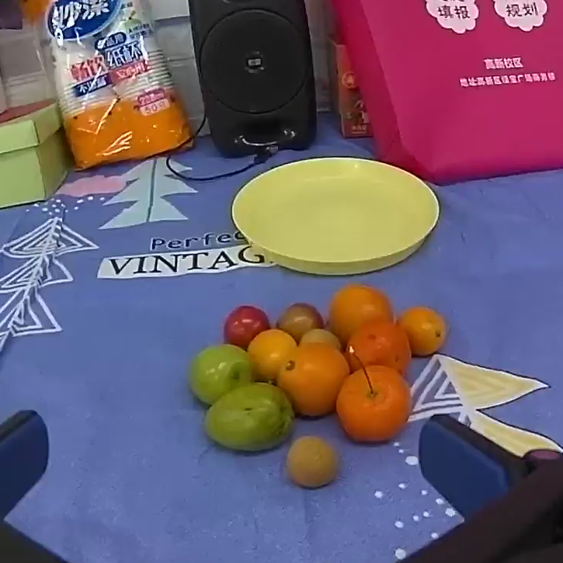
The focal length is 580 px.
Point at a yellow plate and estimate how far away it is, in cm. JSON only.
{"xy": [319, 216], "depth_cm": 53.3}
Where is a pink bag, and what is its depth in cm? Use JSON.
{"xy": [470, 33], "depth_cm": 54.4}
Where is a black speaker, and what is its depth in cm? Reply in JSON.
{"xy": [246, 1], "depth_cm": 57.9}
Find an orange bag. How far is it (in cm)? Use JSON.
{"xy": [121, 110], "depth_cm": 66.0}
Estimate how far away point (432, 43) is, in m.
0.536
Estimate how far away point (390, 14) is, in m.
0.528
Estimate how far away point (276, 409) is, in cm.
30.2
